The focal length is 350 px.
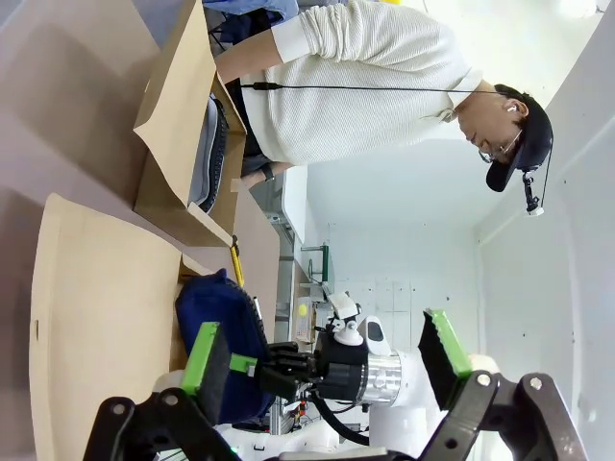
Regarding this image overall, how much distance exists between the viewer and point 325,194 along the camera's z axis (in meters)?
4.128

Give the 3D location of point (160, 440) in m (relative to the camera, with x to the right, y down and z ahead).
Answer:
(-0.045, 0.063, 0.087)

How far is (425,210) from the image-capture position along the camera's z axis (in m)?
4.197

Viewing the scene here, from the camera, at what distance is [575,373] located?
2.054 metres

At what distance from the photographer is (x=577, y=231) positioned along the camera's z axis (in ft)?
7.574

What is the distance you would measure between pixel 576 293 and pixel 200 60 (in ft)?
10.124

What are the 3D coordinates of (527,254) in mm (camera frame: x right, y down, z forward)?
(2299, 203, 3144)

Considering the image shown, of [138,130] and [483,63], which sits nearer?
[138,130]

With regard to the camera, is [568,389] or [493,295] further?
[493,295]

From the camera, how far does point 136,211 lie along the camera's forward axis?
0.439 m

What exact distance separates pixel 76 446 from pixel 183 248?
40.8 centimetres

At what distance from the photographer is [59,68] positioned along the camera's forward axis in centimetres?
27.2

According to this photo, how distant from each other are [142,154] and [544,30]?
10.346 ft

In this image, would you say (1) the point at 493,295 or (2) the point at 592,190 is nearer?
(2) the point at 592,190

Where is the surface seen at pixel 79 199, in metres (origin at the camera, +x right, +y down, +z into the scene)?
(-0.254, -0.041, 0.330)

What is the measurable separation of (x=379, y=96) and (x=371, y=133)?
10.7cm

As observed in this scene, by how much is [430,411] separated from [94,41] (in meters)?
0.703

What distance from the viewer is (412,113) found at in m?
0.800

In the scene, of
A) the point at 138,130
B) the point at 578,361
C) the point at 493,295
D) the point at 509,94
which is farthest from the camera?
the point at 493,295

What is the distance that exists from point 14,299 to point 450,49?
907mm

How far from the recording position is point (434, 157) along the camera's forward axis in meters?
3.423

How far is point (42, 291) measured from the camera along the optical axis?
0.696ft

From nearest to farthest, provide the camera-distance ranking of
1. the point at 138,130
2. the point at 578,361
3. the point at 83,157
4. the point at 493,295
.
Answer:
1. the point at 138,130
2. the point at 83,157
3. the point at 578,361
4. the point at 493,295
